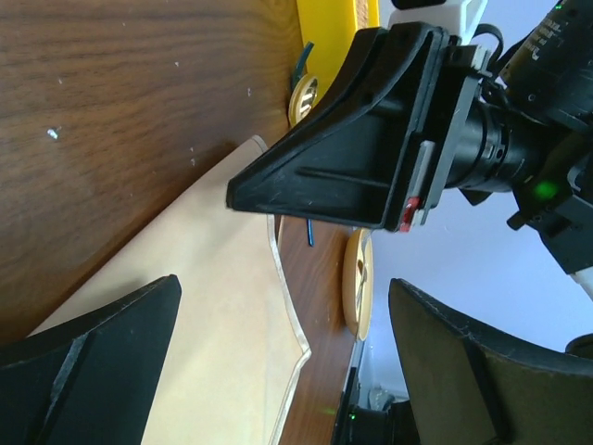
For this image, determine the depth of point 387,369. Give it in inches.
About 35.2 in
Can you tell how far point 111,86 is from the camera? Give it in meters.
About 0.151 m
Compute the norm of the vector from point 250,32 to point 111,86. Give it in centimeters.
About 16.1 cm
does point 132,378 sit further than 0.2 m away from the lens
No
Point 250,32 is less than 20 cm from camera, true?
No
